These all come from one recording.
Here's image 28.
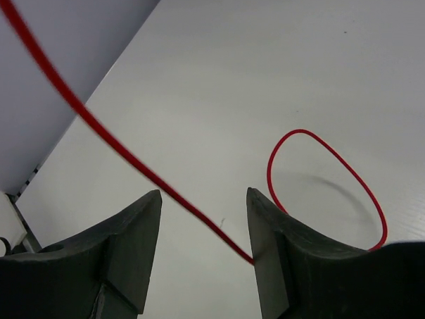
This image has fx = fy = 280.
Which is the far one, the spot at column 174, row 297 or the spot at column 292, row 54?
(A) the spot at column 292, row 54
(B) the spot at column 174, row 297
(A)
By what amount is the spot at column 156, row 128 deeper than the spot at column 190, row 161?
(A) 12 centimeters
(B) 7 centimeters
(B)
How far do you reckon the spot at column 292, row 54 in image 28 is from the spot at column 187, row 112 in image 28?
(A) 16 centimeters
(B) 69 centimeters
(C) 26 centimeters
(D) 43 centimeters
(A)
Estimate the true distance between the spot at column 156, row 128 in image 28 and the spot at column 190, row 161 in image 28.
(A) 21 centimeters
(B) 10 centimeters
(B)
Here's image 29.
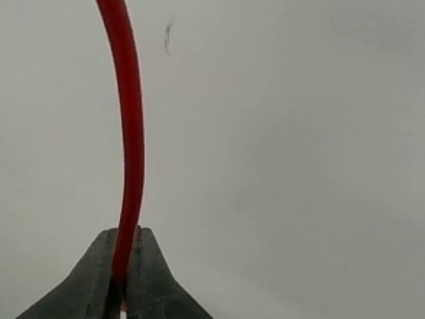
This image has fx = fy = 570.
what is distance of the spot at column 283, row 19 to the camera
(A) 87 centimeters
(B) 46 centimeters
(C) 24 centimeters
(C)
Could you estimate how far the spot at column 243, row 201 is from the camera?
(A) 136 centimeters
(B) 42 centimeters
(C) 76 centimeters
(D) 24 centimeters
(D)
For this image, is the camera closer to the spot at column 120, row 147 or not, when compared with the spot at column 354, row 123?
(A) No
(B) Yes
(A)
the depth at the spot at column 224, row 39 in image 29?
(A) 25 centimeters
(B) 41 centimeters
(A)
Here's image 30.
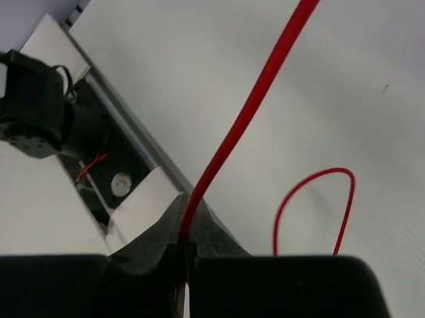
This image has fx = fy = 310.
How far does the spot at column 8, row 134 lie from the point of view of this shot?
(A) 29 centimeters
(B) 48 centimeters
(A)
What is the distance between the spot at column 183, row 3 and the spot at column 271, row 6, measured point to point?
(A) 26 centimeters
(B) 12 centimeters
(B)
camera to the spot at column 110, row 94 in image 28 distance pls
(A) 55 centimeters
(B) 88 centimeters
(A)
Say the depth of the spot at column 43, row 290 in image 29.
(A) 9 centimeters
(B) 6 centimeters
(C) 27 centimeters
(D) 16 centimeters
(C)
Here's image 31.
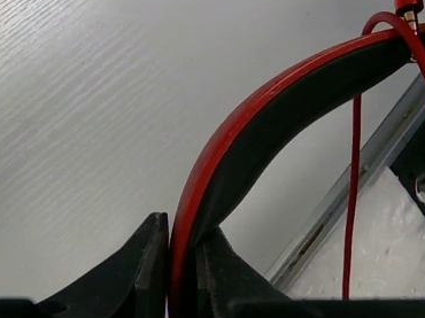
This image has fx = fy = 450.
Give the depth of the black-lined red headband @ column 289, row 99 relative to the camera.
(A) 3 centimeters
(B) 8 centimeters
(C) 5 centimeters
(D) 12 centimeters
(D)
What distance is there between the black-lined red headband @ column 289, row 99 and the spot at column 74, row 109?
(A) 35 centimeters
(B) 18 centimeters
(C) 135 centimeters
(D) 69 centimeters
(B)
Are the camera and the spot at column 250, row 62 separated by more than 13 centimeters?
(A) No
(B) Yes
(B)
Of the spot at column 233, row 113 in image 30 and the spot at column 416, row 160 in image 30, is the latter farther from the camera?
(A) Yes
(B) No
(B)
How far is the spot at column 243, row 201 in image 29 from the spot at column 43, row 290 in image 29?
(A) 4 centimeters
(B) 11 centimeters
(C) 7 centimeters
(B)
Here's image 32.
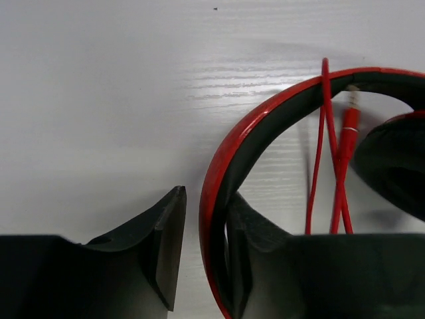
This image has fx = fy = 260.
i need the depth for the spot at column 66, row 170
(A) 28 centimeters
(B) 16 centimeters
(B)
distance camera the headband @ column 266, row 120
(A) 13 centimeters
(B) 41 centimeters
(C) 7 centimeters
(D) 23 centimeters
(A)
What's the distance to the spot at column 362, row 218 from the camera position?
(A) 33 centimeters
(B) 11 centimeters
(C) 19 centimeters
(C)
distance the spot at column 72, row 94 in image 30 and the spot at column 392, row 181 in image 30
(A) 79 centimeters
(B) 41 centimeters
(B)
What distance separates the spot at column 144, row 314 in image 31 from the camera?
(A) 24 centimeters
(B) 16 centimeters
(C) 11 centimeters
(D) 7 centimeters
(D)
